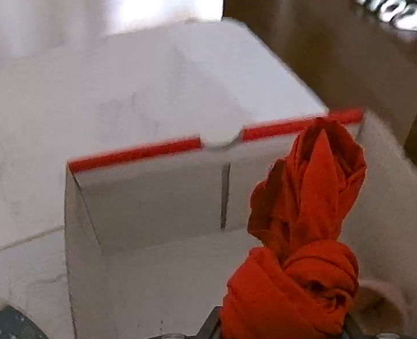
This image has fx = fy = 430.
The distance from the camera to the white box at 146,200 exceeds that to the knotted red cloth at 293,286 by 17.8 centimetres.
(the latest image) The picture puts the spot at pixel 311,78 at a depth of 173.4 centimetres.
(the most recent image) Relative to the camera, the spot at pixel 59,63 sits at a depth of 51.6 centimetres.
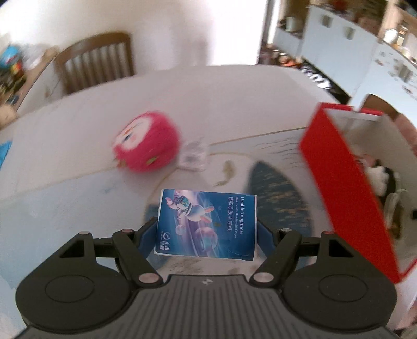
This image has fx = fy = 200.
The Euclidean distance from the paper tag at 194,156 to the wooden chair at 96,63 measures 99.3 centimetres.
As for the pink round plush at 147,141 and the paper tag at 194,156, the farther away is the paper tag.
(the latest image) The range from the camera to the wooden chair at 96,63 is 83.0 centimetres.
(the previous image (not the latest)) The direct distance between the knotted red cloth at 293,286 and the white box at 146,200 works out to 19.0 centimetres.
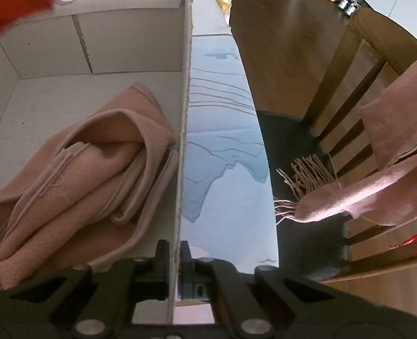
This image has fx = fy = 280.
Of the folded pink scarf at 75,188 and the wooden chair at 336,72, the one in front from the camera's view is the folded pink scarf.
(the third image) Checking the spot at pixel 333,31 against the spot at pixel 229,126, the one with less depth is the spot at pixel 229,126.
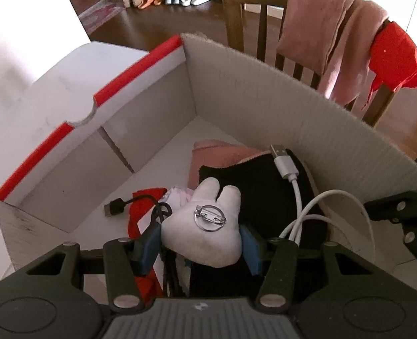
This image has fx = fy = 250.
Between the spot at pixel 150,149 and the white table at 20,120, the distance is 28.9 centimetres.
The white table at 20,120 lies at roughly 33.8 centimetres from the camera.
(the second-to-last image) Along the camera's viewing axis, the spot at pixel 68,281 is 7.0 centimetres out.
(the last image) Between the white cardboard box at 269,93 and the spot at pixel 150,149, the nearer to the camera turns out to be the white cardboard box at 269,93.
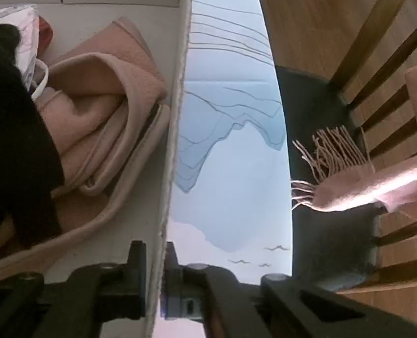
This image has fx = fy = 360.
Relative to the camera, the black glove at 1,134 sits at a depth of 14.3 centimetres.
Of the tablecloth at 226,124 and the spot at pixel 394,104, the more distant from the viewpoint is the spot at pixel 394,104.
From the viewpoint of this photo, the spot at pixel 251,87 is 25.7 centimetres away.
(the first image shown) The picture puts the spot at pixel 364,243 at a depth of 31.4 centimetres.
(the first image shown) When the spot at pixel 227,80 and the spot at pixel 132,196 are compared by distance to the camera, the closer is the spot at pixel 132,196.
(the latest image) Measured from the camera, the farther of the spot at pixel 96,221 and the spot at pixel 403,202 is the spot at pixel 403,202.
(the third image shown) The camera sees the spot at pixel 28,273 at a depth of 14.3 centimetres.
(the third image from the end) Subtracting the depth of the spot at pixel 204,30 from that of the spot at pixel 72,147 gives -15.0 centimetres.
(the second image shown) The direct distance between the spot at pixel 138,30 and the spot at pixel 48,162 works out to 93.5 centimetres.
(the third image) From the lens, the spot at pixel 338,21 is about 171.4 centimetres away.
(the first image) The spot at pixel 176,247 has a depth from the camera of 33.8 centimetres.
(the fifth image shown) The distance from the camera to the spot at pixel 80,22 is 26.0 centimetres.
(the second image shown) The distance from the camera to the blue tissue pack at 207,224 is 13.1 centimetres.
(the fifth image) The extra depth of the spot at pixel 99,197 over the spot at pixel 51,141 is 2.9 centimetres.
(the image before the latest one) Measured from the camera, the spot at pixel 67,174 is 18.7 centimetres away.
